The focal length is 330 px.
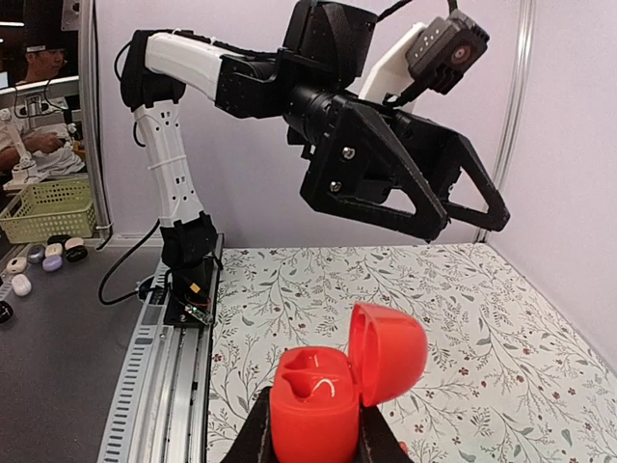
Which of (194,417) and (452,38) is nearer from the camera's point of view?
(452,38)

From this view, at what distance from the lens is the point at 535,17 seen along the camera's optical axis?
0.584m

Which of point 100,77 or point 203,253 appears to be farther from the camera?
point 100,77

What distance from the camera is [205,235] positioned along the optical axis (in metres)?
0.509

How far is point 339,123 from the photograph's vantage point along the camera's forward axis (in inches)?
6.55

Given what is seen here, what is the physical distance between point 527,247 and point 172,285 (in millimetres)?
819

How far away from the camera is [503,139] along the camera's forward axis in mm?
764

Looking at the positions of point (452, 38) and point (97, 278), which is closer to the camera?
point (452, 38)

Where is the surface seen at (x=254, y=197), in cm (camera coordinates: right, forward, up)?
(-12.6, 74.9, 7.5)

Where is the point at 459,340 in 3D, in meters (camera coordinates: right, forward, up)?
(0.257, 0.503, -0.191)

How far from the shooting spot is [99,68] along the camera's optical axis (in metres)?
0.542

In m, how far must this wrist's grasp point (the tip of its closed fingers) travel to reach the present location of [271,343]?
0.412

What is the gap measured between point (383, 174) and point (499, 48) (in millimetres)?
744

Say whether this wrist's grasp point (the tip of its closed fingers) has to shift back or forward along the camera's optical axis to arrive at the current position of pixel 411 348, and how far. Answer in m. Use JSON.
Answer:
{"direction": "back", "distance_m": 0.018}

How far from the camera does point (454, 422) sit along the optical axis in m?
0.361

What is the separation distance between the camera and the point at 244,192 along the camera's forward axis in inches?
29.10

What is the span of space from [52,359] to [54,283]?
219 millimetres

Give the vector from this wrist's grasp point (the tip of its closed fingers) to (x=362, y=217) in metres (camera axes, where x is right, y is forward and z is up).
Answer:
(0.027, 0.082, 0.059)

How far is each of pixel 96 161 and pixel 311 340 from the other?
58.9cm

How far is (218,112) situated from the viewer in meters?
0.645

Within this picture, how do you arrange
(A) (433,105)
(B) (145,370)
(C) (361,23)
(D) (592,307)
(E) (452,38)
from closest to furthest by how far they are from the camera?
(E) (452,38)
(C) (361,23)
(B) (145,370)
(D) (592,307)
(A) (433,105)

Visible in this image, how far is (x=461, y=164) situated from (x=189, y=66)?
1.014 ft

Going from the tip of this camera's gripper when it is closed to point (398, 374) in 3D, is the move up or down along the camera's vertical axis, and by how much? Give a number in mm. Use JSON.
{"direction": "up", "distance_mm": 17}

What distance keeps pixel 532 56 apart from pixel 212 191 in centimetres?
87.8

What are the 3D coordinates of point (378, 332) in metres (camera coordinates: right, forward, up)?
(0.016, 0.075, -0.024)

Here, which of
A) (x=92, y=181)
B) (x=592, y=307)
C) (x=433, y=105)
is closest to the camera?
(x=592, y=307)

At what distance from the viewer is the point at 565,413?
346 millimetres
